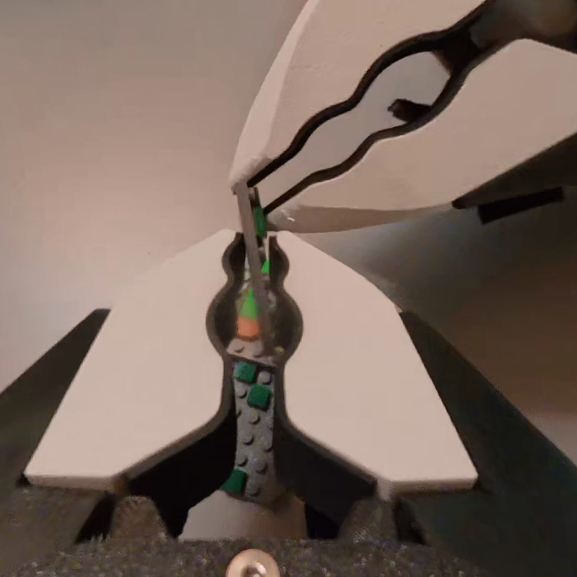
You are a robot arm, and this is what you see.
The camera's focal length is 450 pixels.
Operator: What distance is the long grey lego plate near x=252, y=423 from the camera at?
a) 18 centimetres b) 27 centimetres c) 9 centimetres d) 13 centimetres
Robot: a) 18 centimetres
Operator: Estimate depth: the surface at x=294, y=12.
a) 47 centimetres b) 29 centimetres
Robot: b) 29 centimetres
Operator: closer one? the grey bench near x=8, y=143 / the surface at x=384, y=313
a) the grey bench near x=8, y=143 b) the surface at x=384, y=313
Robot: b) the surface at x=384, y=313
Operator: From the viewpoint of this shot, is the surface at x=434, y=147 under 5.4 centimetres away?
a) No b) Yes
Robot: a) No
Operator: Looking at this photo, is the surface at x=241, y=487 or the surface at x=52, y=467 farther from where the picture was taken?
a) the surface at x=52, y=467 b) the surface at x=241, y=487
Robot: b) the surface at x=241, y=487
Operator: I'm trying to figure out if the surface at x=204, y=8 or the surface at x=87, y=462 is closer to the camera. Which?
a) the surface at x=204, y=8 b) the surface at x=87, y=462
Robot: b) the surface at x=87, y=462
